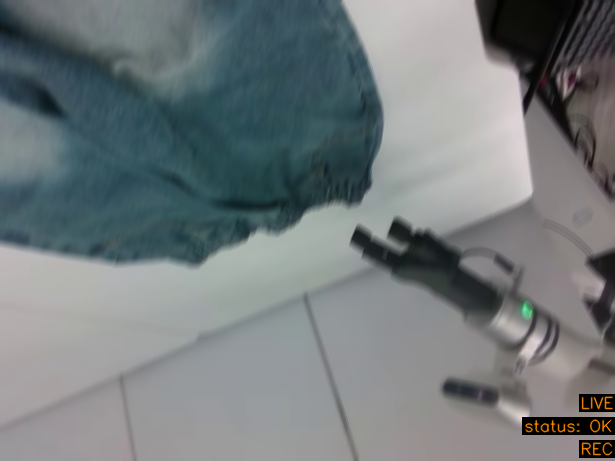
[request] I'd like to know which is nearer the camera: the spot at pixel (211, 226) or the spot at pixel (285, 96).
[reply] spot at pixel (285, 96)
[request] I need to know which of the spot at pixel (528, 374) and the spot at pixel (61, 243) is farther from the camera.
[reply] spot at pixel (528, 374)
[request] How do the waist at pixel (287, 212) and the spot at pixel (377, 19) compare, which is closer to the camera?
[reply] spot at pixel (377, 19)
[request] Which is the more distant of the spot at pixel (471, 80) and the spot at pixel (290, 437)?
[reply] spot at pixel (290, 437)
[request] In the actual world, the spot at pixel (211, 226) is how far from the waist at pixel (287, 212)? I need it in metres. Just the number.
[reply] 0.08
